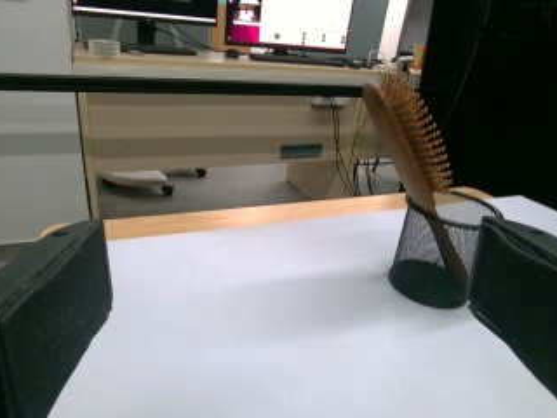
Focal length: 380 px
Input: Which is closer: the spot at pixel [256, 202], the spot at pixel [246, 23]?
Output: spot at pixel [246, 23]
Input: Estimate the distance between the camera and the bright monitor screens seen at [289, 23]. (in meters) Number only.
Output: 1.77
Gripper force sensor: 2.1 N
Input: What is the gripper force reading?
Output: The gripper force reading is 2.1 N.
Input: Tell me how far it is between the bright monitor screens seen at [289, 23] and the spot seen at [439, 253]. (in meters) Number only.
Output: 1.67
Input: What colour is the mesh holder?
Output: The mesh holder is black.
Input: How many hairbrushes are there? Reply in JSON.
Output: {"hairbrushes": 1}
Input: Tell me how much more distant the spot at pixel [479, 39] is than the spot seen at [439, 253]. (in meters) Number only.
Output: 1.03
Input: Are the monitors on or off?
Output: The monitors are on.
